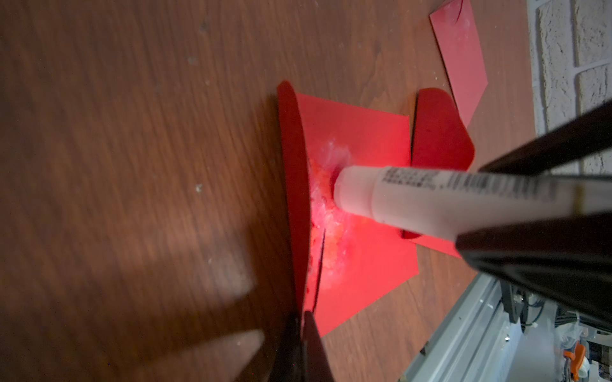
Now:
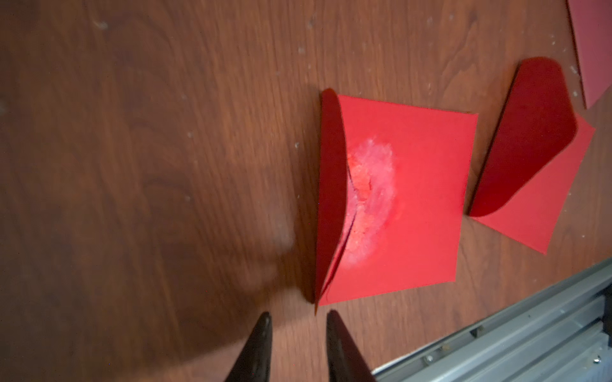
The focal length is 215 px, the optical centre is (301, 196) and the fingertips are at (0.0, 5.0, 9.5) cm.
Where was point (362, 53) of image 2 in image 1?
[276, 72]
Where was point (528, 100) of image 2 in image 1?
[431, 125]
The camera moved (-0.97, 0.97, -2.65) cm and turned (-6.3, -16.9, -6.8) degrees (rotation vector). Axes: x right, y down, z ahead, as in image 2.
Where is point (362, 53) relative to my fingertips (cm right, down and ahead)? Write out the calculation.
Match in image 1: (276, 72)
Lens distortion: small, but non-square pixels can throw off triangulation
Depth by eye ~ 11.5 cm
Right of the camera ~ 3.3 cm
Down from the camera ~ -7.2 cm
From the fingertips = (right, down, depth) - fingertips = (3.3, -7.2, 11.5) - (0.0, 5.0, 9.5) = (3.3, -12.2, 2.0) cm
Between the fingers? no
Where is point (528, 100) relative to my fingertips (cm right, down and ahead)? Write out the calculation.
Match in image 1: (431, 125)
Lens distortion: small
Without the rotation = (431, 125) rotated by (6.3, 16.9, 6.8) degrees = (564, 98)
Shift in x = 564 - 528 = 36 px
Pixels from centre = 564 - 301 = 263 px
Depth = (focal length * move right - pixels from centre * move ahead) / shift = (215 * (-0.97) - 263 * (-2.65)) / 36 = (-208.55 - (-696.95)) / 36 = 488.4 / 36 = 13.6 cm
Right of the camera ~ 14.5 cm
Down from the camera ~ -5.7 cm
From the fingertips = (right, down, depth) - fingertips = (14.5, -5.7, 13.6) - (0.0, 5.0, 9.5) = (14.5, -10.7, 4.1) cm
Between the fingers? no
